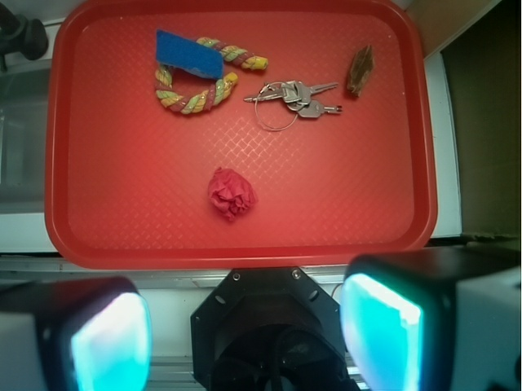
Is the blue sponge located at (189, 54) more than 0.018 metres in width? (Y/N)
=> Y.
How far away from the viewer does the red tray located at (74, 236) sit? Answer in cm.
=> 27.9 centimetres.
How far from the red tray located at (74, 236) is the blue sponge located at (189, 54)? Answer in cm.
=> 22.4 centimetres.
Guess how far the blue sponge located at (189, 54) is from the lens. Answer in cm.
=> 26.0 centimetres.
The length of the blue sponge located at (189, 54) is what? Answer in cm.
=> 6.7 centimetres.
